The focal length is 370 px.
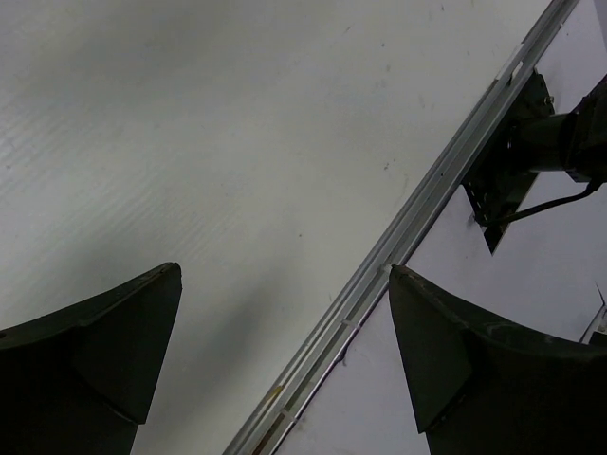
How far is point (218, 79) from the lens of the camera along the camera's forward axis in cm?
24.6

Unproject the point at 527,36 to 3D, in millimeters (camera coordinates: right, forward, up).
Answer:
(283, 451, 238)

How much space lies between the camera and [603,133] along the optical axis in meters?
0.334

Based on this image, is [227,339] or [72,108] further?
[227,339]

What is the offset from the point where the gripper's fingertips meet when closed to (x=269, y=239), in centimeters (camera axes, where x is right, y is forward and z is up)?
(-1.5, 13.1, 1.1)

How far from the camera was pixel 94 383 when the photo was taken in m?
0.088

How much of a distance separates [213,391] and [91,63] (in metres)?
0.226

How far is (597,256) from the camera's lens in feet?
2.145

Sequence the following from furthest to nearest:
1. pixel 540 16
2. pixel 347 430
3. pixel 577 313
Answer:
1. pixel 577 313
2. pixel 540 16
3. pixel 347 430

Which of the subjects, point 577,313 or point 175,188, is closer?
point 175,188

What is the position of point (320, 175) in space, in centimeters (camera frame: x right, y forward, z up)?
(1.9, 30.0, 4.4)

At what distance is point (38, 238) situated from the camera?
0.658ft

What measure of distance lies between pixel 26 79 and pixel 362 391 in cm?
34.3

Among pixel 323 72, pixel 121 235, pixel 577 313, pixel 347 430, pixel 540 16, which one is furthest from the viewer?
pixel 577 313

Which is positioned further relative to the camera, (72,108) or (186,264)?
(186,264)

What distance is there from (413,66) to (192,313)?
11.45 inches

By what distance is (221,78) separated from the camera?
0.811ft

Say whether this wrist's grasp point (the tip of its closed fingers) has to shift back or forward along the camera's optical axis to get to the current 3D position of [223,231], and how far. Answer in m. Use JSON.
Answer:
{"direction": "forward", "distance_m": 0.110}

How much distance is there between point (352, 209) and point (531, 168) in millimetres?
249

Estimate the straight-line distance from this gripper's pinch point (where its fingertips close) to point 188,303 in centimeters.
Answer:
12.5

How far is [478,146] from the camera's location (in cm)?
40.8

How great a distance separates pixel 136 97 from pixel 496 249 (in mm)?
432

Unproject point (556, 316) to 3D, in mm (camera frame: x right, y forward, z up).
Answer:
(413, 586, -135)

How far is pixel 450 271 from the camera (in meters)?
0.405

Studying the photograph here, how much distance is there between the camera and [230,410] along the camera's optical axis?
0.277 m

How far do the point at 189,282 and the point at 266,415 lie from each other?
13.0 cm

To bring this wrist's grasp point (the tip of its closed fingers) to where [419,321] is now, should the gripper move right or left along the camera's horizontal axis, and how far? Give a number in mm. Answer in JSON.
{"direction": "right", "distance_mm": 42}
